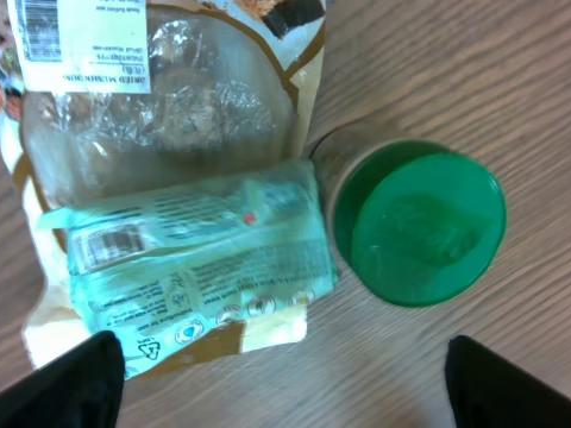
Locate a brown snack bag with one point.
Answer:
(156,108)

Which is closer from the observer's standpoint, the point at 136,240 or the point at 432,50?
the point at 136,240

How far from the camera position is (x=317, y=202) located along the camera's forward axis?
0.179 meters

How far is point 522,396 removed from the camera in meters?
0.064

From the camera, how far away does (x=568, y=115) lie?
9.31 inches

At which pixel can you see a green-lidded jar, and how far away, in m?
(427, 222), 0.147 m

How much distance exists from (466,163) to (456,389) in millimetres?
84

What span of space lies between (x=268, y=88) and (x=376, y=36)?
66 mm

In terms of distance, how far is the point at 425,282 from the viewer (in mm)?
155

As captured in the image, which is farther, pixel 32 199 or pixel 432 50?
pixel 432 50

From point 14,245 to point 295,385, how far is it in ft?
0.642

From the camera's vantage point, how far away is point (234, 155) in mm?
194

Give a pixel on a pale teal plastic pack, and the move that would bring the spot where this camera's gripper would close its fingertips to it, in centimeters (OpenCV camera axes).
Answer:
[196,268], offset (-3.9, -1.2, 6.8)

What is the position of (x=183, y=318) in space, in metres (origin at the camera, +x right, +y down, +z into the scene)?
(-0.042, 0.043, 0.162)

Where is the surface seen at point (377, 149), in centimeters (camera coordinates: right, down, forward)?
(3.8, -2.7, 15.7)

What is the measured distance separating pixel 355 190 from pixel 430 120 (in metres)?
0.104

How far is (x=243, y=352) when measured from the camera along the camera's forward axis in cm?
25.4

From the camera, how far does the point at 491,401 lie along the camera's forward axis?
7.4cm

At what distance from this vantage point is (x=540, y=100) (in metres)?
0.230
